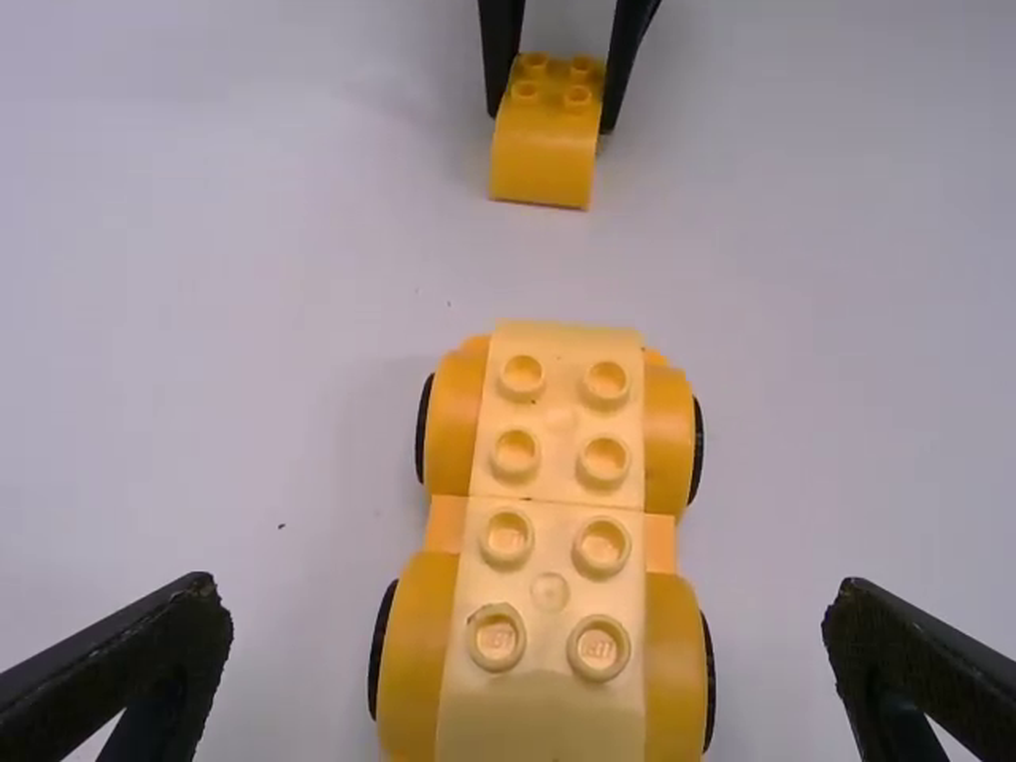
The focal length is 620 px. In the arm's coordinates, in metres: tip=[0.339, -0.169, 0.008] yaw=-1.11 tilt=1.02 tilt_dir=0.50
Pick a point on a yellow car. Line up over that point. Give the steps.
Yellow car: at (548, 550)
Spot straight below the gripper: (526, 619)
Offset right in the picture ≈ 0.004 m
Offset up in the picture ≈ 0.012 m
Picture right, in the arm's axes = (cos(yaw), sin(yaw)) = (cos(-1.11), sin(-1.11)) = (0.445, -0.896)
Picture up, in the arm's axes = (-sin(yaw), cos(yaw)) = (0.896, 0.445)
Move = offset right · picture right + offset up · picture up = 0.004 · (0.445, -0.896) + 0.012 · (0.896, 0.445) = (0.013, 0.002) m
Goal = tip + move = (0.339, -0.169) + (0.013, 0.002) = (0.352, -0.167) m
Length of the move = √(0.013² + 0.002²) = 0.013 m
Lined up to begin with (within 0.02 m)? 0.013 < 0.02, so yes
